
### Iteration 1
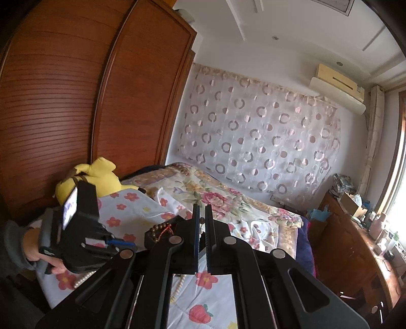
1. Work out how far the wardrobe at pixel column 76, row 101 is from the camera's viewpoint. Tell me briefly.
Looks like 0.59 m.
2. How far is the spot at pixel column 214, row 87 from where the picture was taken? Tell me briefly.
Approximately 2.04 m.
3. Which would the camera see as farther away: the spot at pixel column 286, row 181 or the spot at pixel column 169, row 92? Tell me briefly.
The spot at pixel column 286, row 181 sits farther back.

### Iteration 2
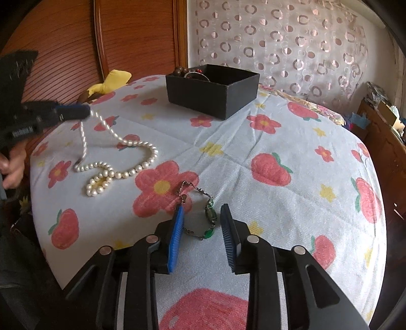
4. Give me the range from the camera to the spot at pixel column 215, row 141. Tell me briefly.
Roughly 0.19 m.
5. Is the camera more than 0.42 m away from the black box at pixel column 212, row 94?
no
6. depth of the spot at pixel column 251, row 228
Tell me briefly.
0.12 m from the camera.
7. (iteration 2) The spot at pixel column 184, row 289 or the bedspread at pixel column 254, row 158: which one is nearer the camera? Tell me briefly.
The nearer one is the spot at pixel column 184, row 289.
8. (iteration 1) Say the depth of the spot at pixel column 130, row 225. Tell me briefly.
Roughly 0.41 m.
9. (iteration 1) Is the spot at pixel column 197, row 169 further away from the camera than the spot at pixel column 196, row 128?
no
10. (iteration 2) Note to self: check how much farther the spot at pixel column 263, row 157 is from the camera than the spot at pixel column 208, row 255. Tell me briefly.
Just about 0.07 m.
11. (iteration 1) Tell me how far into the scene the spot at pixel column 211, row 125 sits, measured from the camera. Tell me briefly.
I'd say 2.18 m.
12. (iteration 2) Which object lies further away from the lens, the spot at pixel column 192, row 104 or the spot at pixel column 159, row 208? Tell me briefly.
I'd go with the spot at pixel column 192, row 104.
